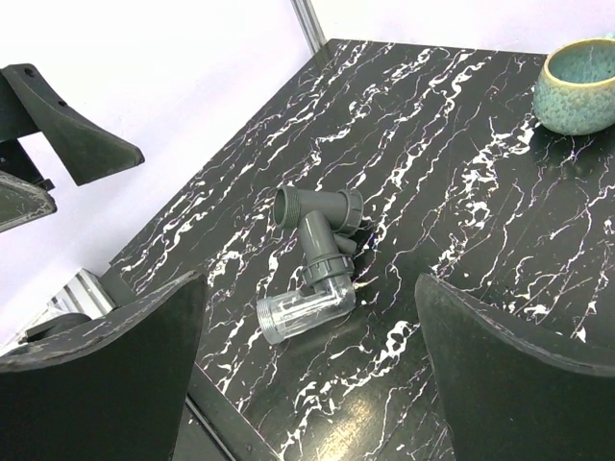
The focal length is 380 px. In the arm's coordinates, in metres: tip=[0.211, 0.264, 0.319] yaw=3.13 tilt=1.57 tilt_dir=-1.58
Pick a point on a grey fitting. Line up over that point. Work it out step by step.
Grey fitting: at (340, 206)
Spot straight below the gripper: (430, 437)
Offset right in the image: about -0.050 m
Offset up in the image: about 0.265 m
Image right, in the arm's axes = (cos(yaw), sin(yaw)) = (cos(3.13), sin(3.13)) = (-1.000, 0.012)
Image up, in the arm's axes = (-sin(yaw), cos(yaw)) = (-0.012, -1.000)
Move = offset right * image right + offset up * image up = -0.050 * (-1.000, 0.012) + 0.265 * (-0.012, -1.000) = (0.047, -0.266) m
New position = tip + move = (0.211, 0.264) + (0.047, -0.266) = (0.258, -0.002) m
Distance to move = sqrt(0.047^2 + (-0.266)^2) = 0.270 m
Already lined up (within 0.02 m)? 0.270 >= 0.02, so no
